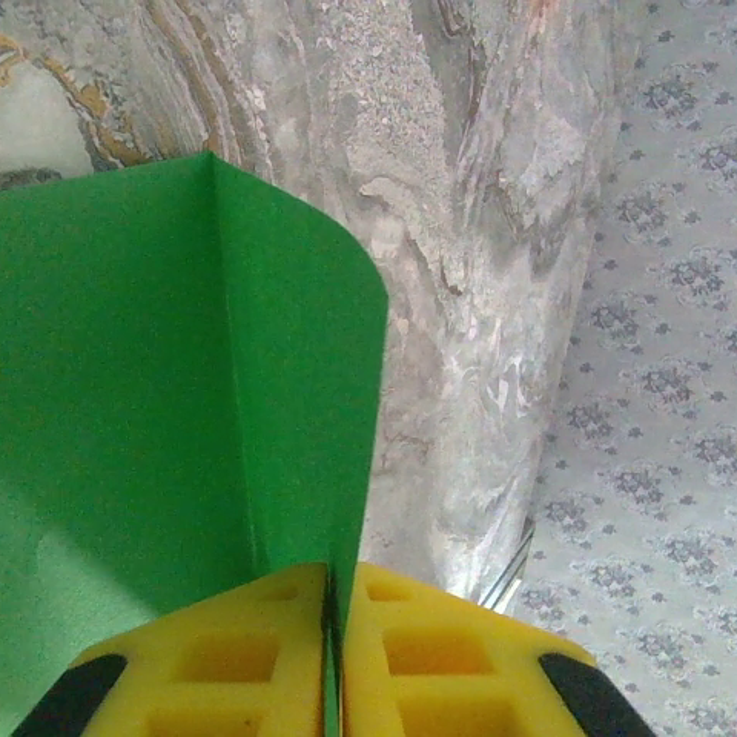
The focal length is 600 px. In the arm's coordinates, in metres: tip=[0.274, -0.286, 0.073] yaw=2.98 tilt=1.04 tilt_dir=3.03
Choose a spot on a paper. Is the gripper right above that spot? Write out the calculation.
Paper: at (52, 430)
Where the gripper would land: (96, 492)
Gap right in the image ≈ -0.006 m
Gap up in the image ≈ 0.016 m
Image right, in the arm's axes = (cos(yaw), sin(yaw)) = (cos(2.98), sin(2.98)) = (-0.987, 0.161)
Image up, in the arm's axes = (-sin(yaw), cos(yaw)) = (-0.161, -0.987)
Move = gap right * image right + gap up * image up = -0.006 * (-0.987, 0.161) + 0.016 * (-0.161, -0.987) = (0.003, -0.017) m
Target = tip + move = (0.274, -0.286) + (0.003, -0.017) = (0.277, -0.303) m
Distance to move = sqrt(0.003^2 + (-0.017)^2) = 0.017 m
Lined up (within 0.02 m)? 0.017 < 0.02, so yes
